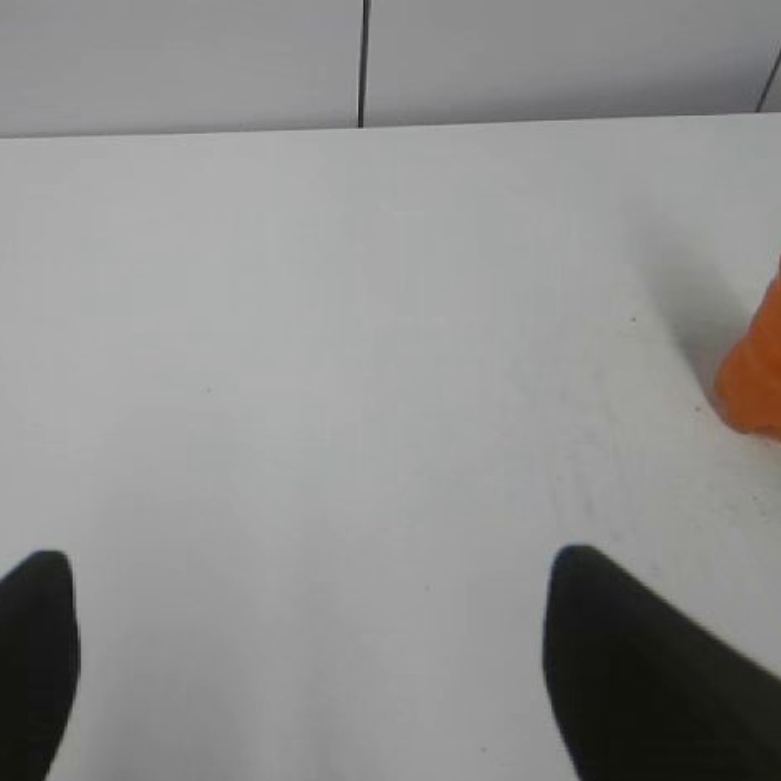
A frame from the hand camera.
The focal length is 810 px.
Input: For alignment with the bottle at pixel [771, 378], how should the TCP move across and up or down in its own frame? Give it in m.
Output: right: 0.244 meters, down: 0.082 meters
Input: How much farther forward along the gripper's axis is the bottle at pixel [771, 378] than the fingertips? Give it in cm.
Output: 29.8 centimeters
